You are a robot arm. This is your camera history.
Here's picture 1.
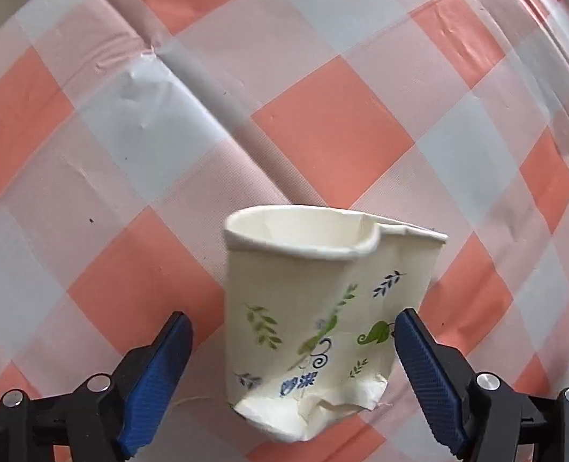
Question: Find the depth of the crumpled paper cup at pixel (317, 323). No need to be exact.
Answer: 10 centimeters

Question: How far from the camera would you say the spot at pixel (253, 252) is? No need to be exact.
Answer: 9 centimeters

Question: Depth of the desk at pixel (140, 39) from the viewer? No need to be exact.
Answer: 12 centimeters

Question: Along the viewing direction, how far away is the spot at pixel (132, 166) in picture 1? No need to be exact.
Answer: 12 centimeters

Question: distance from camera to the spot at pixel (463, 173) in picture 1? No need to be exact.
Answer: 15 centimeters

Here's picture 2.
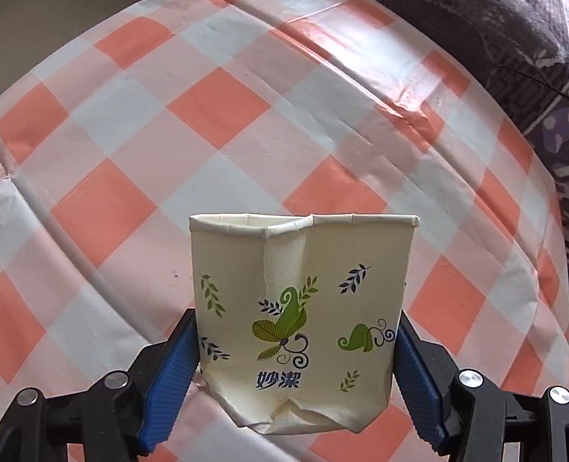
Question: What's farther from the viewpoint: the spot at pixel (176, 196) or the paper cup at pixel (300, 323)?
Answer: The spot at pixel (176, 196)

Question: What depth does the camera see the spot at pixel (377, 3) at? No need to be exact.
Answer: 33 centimeters

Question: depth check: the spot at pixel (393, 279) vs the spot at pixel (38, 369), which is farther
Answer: The spot at pixel (38, 369)

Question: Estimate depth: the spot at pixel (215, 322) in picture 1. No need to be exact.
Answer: 13 centimeters

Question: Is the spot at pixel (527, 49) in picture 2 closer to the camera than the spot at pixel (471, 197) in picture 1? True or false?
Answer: False

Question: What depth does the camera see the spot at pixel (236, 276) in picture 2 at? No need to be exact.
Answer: 10 centimeters

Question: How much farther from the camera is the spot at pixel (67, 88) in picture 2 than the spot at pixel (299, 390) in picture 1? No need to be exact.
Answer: 10 centimeters

